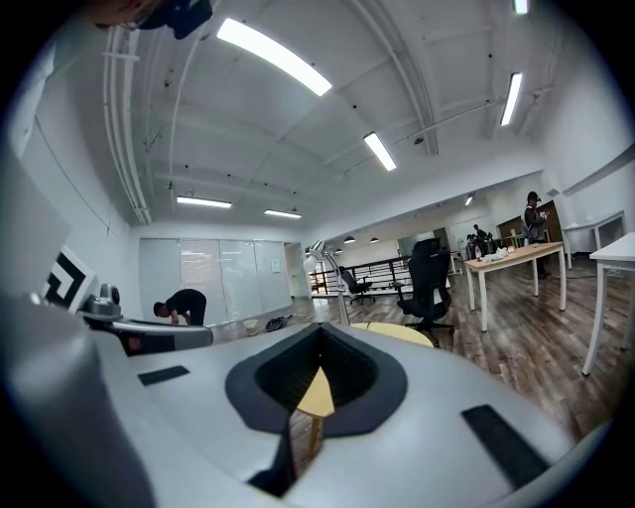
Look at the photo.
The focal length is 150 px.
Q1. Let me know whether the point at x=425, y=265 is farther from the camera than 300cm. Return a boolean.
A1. False

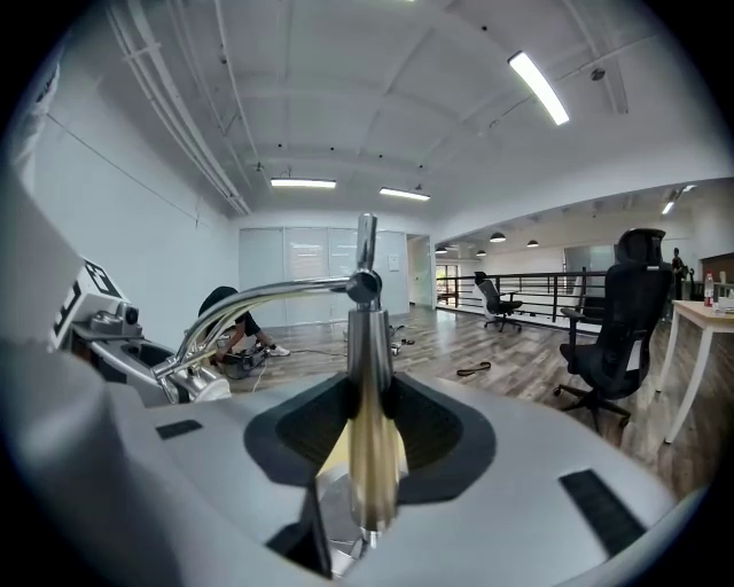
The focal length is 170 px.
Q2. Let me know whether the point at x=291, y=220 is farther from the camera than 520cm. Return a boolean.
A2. False

